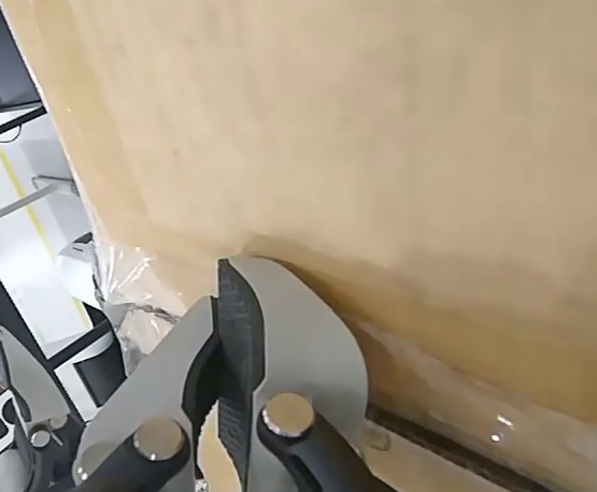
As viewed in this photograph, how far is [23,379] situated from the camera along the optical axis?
22.0cm

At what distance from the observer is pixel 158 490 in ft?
0.24

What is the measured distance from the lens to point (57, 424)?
226 millimetres

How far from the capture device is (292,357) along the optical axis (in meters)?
0.09
